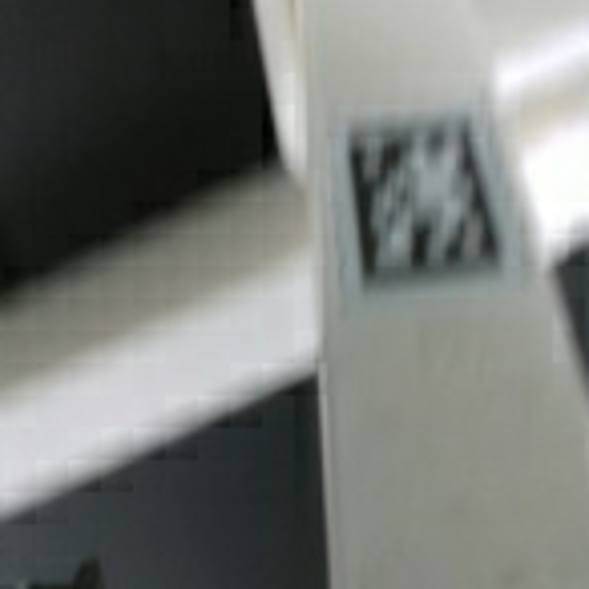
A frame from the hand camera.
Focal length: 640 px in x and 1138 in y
The camera sees the point at (570, 167) at a depth of 17 cm.
The camera is separated from the point at (179, 510) by 26 cm.
In this image, the depth of the point at (98, 304) is roughly 20 cm.
Along the camera's viewing axis, the point at (316, 534) is 27 cm out.
The point at (227, 542) lies at roughly 27 cm from the camera.
The point at (316, 147) is at a depth of 11 cm.
A string stretched from the point at (393, 26) to the point at (98, 304) would measure 11 cm.
The estimated distance from the point at (316, 534) to the point at (570, 167) is 14 cm.
